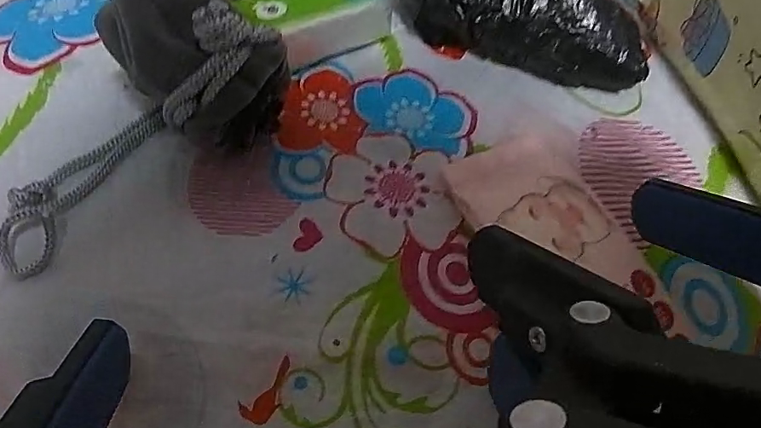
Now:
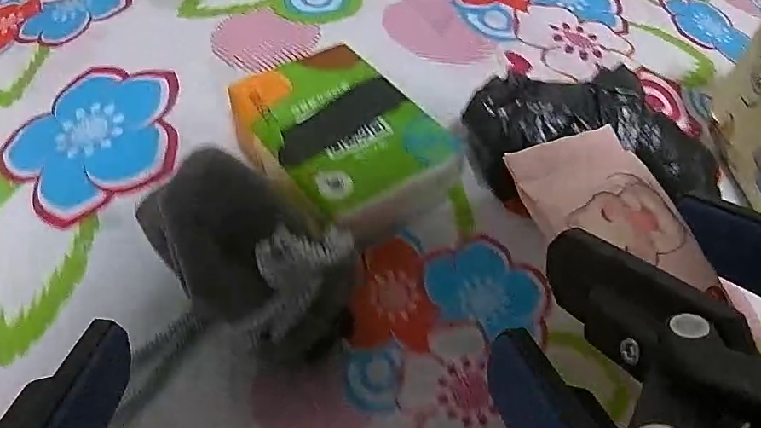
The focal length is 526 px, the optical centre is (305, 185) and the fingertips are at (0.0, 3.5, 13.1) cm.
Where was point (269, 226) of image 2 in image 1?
out of view
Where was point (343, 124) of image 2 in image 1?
out of view
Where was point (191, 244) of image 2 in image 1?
[137, 11]
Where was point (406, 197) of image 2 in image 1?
[337, 29]
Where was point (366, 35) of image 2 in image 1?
out of view
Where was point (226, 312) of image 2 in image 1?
[165, 87]
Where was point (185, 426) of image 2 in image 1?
[122, 215]
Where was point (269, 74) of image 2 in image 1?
out of view
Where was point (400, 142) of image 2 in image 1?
out of view
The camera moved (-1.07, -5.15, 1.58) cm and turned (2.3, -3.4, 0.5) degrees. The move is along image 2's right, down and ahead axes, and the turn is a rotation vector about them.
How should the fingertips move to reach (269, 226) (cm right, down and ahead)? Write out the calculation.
Match in image 1: out of view, so can't triangulate
Depth ≈ 11.6 cm
Right of the camera = (x - centre x) * depth / focal length = (269 - 305) * 11.6 / 526 = -0.8 cm
Down from the camera = (y - centre y) * depth / focal length = (226 - 185) * 11.6 / 526 = 0.9 cm
Offset = (right, down, depth) - fingertips = (-0.8, 0.9, 11.6) - (0.0, 3.5, 13.1) = (-0.8, -2.6, -1.5) cm
Between the fingers? no
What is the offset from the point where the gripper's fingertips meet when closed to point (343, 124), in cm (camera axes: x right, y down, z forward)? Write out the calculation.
Match in image 1: out of view, so can't triangulate
Depth ≈ 17.3 cm
Right of the camera = (x - centre x) * depth / focal length = (343 - 305) * 17.3 / 526 = 1.2 cm
Down from the camera = (y - centre y) * depth / focal length = (124 - 185) * 17.3 / 526 = -2.0 cm
Offset = (right, down, depth) - fingertips = (1.2, -2.0, 17.3) - (0.0, 3.5, 13.1) = (1.2, -5.5, 4.2) cm
Between the fingers? no
